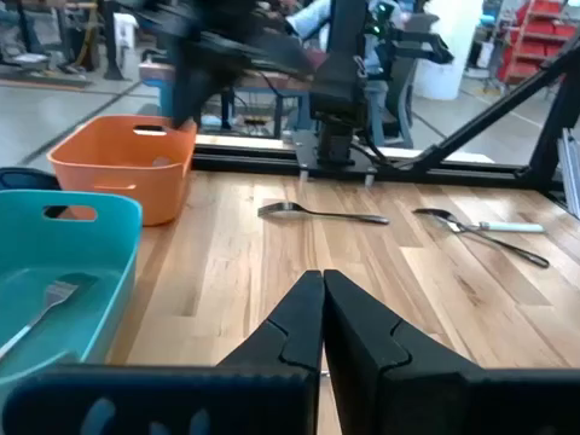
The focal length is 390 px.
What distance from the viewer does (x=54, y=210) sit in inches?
14.11

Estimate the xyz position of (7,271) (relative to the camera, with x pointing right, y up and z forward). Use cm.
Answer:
(-25.6, -4.9, 35.1)

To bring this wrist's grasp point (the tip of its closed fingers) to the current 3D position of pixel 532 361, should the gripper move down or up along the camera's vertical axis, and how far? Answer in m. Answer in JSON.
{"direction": "down", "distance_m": 0.102}

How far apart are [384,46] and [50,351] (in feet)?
5.553

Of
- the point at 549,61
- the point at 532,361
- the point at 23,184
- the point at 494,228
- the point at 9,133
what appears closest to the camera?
the point at 532,361

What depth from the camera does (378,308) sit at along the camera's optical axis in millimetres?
79

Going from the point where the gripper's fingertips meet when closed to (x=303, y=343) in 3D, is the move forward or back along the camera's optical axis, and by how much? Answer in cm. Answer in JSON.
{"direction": "back", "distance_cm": 4.5}

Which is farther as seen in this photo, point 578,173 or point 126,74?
point 126,74

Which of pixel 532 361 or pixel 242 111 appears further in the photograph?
pixel 242 111

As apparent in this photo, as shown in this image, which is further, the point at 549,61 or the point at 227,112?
the point at 227,112

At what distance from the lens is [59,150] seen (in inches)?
17.25

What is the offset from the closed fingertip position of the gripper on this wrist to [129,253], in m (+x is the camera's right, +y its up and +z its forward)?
(-0.159, -0.013, 0.254)

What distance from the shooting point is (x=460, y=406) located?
0.127ft

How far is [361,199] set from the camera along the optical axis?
58.2cm

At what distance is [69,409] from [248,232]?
0.438 meters

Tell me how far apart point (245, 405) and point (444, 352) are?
0.041 meters

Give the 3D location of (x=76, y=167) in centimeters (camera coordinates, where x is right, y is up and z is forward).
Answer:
(-22.0, 5.2, 40.2)

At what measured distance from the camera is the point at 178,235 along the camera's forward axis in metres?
0.452

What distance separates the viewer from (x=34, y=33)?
5.082 meters

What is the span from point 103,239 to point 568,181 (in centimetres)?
67.4

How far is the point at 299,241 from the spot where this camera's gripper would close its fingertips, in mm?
356

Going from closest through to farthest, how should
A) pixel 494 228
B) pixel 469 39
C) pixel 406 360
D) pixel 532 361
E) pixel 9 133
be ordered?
pixel 406 360 < pixel 532 361 < pixel 494 228 < pixel 9 133 < pixel 469 39

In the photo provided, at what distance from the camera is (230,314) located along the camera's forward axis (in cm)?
34.6

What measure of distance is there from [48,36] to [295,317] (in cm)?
643.4

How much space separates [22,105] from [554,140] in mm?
4407

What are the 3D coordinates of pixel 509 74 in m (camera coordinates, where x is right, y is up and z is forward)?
(2.941, 1.920, 5.219)

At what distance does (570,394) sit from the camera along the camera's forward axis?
3.5 cm
